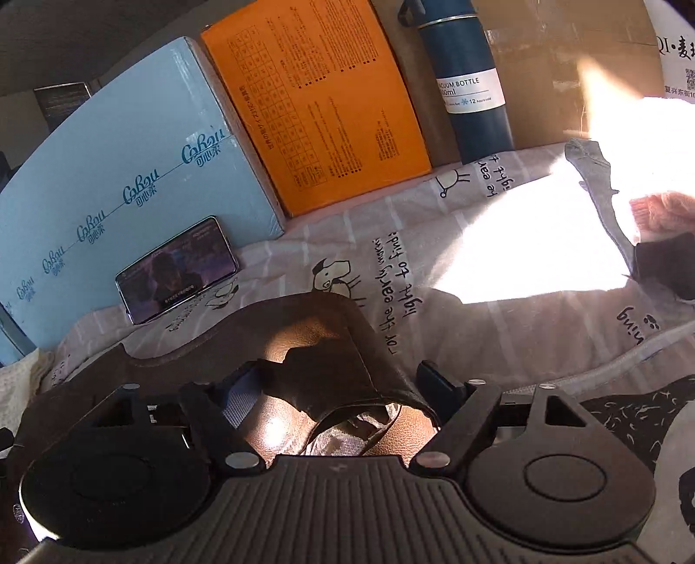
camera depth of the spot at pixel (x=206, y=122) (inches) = 11.5
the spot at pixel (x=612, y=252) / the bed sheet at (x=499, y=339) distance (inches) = 4.0
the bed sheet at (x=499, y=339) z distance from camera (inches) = 5.7
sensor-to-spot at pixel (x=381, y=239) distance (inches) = 9.3
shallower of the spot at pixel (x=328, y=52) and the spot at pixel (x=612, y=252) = spot at pixel (x=612, y=252)
